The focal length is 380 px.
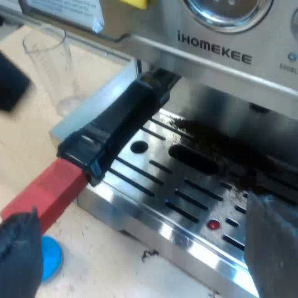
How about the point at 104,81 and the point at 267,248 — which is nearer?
the point at 267,248

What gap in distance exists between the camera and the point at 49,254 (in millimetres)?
374

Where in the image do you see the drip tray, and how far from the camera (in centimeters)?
[179, 205], 35.3 centimeters

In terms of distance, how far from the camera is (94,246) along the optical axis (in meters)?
0.40

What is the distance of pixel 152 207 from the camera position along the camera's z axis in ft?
1.17

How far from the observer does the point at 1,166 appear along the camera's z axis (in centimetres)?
47.5

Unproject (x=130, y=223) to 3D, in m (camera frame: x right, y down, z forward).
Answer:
(-0.018, 0.072, 0.364)

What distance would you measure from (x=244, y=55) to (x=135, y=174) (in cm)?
21.9

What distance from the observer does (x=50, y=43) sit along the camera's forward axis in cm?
48.8

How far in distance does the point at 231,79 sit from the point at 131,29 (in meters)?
0.06

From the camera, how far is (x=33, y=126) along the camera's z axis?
1.698ft

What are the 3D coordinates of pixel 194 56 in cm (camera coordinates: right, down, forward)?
(2.4, -4.8, 20.0)

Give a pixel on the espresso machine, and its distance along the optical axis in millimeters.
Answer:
[223,56], 188 millimeters

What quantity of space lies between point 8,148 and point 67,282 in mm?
207

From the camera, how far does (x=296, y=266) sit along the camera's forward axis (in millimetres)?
86

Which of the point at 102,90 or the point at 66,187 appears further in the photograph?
the point at 102,90

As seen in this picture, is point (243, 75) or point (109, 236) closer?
point (243, 75)

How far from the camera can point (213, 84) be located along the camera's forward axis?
0.20m

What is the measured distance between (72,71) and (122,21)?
305mm
